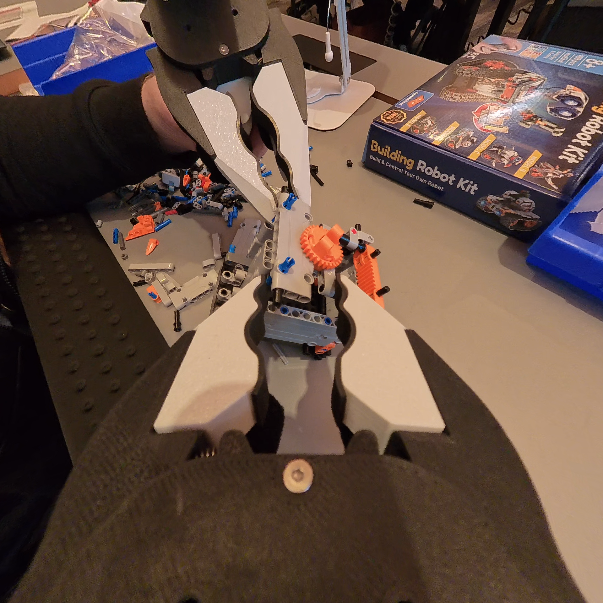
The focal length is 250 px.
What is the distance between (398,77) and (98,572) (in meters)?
0.678

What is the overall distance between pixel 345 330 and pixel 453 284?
21.6cm

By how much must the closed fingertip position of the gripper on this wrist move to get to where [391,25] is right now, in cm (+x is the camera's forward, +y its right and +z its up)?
(134.3, 53.1, 161.6)

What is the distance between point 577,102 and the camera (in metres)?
0.299

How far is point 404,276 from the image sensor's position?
0.275 m

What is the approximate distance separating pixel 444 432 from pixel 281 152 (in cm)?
17.4

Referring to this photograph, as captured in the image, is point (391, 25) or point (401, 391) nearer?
point (401, 391)

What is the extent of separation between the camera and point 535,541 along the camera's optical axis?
0.045 meters

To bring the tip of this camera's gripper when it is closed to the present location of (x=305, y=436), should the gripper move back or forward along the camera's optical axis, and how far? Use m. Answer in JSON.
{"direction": "forward", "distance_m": 0.058}

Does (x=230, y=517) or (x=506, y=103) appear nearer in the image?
(x=230, y=517)

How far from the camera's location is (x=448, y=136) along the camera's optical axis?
0.939ft

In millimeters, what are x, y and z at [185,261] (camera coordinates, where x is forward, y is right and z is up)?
(308, -141, 48)

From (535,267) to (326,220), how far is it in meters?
0.232

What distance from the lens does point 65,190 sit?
30.9 centimetres

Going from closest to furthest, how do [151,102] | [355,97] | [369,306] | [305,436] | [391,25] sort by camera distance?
[369,306], [305,436], [151,102], [355,97], [391,25]

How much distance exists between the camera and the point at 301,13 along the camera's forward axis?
7.681 ft

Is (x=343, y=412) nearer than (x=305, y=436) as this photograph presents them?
Yes

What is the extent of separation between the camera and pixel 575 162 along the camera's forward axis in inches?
9.94

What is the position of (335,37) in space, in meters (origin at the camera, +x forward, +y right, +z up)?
(0.592, 0.080, 0.617)

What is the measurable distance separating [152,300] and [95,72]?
359mm

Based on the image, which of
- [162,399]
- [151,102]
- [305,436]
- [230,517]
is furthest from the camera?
[151,102]

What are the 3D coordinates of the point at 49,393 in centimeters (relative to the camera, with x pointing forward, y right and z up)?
(26.0, -25.9, -9.5)

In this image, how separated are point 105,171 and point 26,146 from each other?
2.81 inches

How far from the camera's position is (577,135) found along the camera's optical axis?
0.272m

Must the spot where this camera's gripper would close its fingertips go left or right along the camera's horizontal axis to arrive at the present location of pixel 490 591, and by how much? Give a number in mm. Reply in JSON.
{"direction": "right", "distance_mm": 27}

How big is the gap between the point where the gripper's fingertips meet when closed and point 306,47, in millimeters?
711

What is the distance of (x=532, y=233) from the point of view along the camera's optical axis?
0.884 ft
